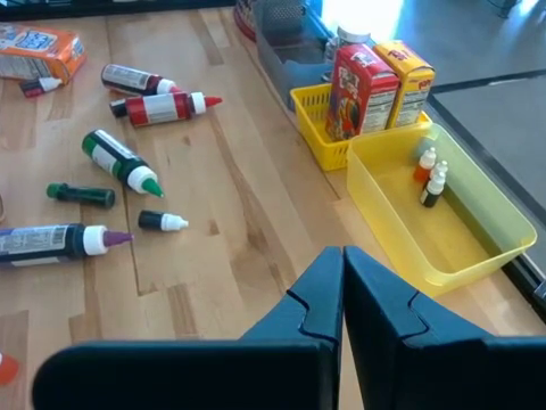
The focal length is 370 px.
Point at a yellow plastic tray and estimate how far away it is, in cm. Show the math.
Position in the image: (448, 243)
Endpoints: (377, 238), (476, 167)
Size in the image = √((476 − 377)² + (238 − 167)²) = 122 px
True size ≈ 13.6 cm
Depth = focal length × true size / size in the image = 370 × 13.6 / 122 = 41.2 cm
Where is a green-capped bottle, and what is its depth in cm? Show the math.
Position in the image: (105, 149)
Endpoints: (116, 177), (133, 153)
Size in the image = √((133 − 116)² + (177 − 153)²) = 29 px
True size ≈ 3.1 cm
Depth = focal length × true size / size in the image = 370 × 3.1 / 29 = 39.6 cm
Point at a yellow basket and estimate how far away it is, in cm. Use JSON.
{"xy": [309, 97], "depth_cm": 48.1}
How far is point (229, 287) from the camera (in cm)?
35.2
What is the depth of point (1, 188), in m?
0.39
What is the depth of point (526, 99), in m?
2.18
